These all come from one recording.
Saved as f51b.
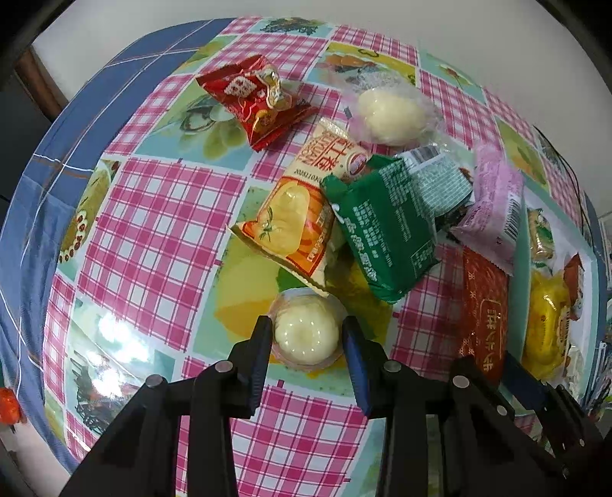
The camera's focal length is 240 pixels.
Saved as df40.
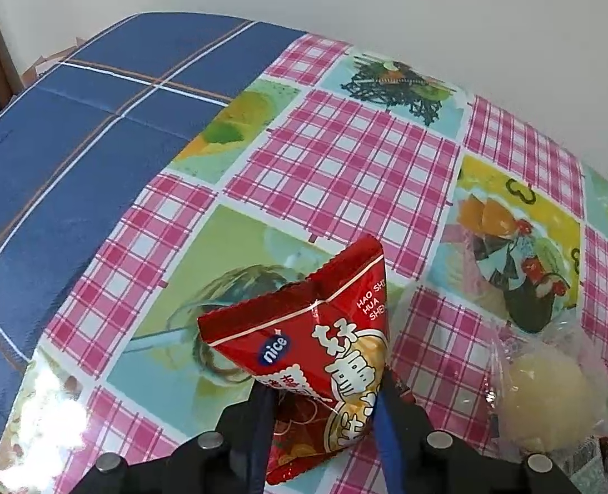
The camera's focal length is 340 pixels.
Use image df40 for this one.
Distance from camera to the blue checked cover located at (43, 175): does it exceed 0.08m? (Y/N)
Y
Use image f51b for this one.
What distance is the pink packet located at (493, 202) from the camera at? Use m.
0.125
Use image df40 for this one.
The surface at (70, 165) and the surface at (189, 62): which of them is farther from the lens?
surface at (189, 62)
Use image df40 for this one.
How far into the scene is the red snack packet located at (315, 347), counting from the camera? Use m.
0.098
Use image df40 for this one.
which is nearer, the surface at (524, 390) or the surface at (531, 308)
surface at (524, 390)
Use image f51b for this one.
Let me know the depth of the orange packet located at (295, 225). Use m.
0.115
